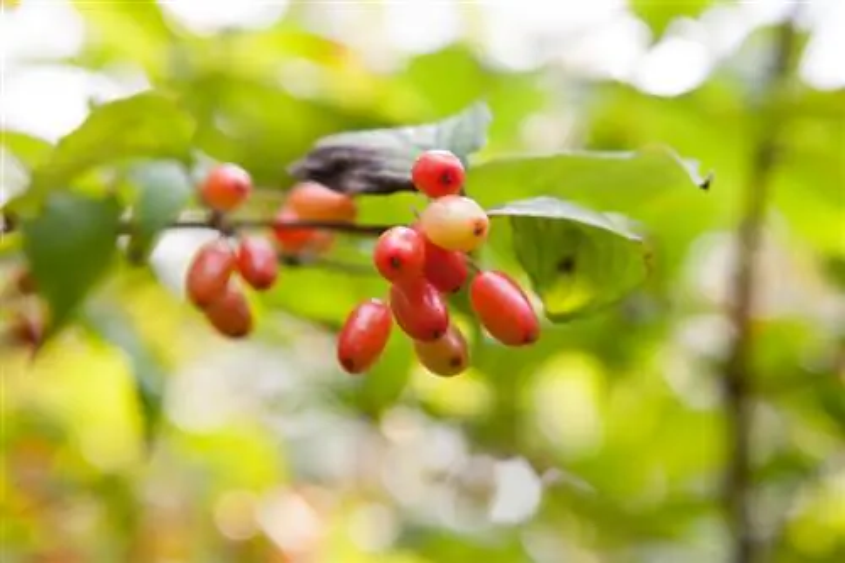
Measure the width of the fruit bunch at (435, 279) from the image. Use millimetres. roughly 38mm
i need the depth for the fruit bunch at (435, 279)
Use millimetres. roughly 375mm
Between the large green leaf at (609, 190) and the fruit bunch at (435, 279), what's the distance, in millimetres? roughly 64mm
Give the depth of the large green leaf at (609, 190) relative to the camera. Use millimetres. roughly 423mm
